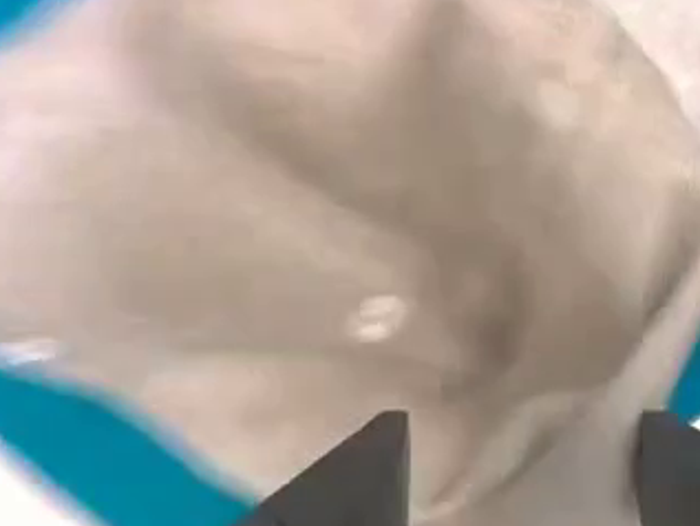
From the viewpoint of this photo, pixel <1, 34> is 0.221 m away.
From the viewpoint of this photo, pixel <661, 511> is 0.087 m away.
From the viewpoint of this photo, pixel <281, 500> is 0.074 m away.
From the viewpoint of this photo, pixel <425, 403> is 0.187 m away.
From the viewpoint of this photo, pixel <325, 478> is 0.079 m away.
